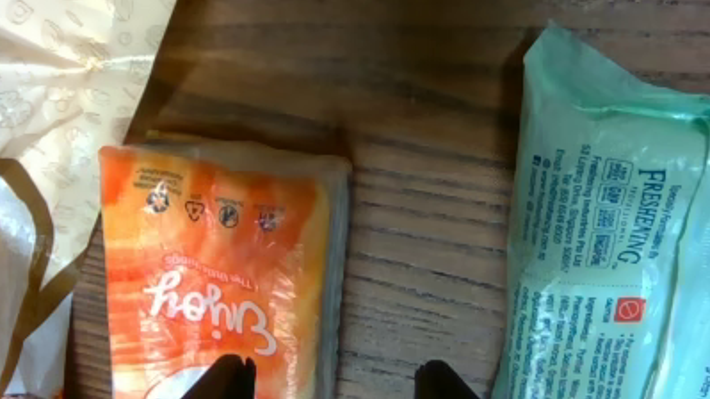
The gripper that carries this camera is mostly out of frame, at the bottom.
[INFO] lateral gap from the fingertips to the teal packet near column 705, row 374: Right: 7 centimeters.
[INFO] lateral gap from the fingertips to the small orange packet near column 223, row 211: Left: 2 centimeters.
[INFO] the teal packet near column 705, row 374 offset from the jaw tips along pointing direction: 1 centimeter.
